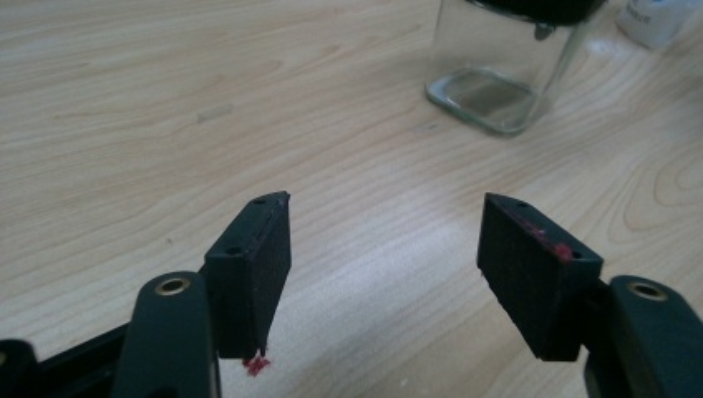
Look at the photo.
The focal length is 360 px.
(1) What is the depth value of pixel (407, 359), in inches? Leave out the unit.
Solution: 5.0
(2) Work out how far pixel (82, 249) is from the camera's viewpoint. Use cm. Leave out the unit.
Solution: 15.0
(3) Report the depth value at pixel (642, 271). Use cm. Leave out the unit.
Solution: 15.6
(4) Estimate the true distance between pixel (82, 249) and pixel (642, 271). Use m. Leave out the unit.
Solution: 0.242
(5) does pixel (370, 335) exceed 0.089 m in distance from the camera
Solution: Yes
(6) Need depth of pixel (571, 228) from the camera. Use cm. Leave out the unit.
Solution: 17.0
